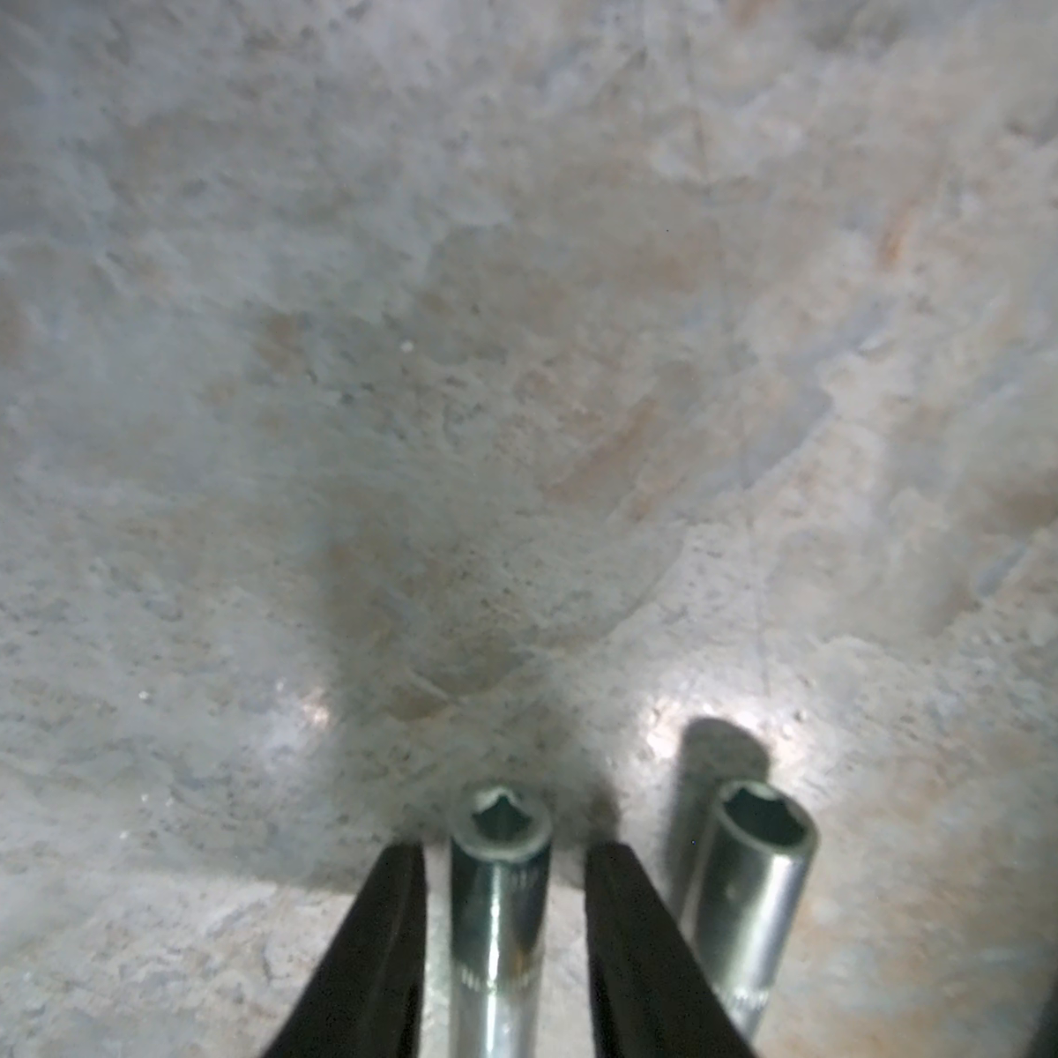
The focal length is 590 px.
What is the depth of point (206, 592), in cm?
8.1
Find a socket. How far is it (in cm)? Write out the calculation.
Pixel: (499, 924)
Edge pixels: (450, 919), (544, 926)
Apparent span = √((544 − 450)² + (926 − 919)²) = 94 px
Actual span ≈ 1.3 cm
Distance = focal length × actual span / apparent span = 590 × 1.3 / 94 = 8.2 cm
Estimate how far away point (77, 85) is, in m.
0.06
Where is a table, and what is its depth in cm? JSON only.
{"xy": [311, 367], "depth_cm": 7.3}
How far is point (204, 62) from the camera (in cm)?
6.4
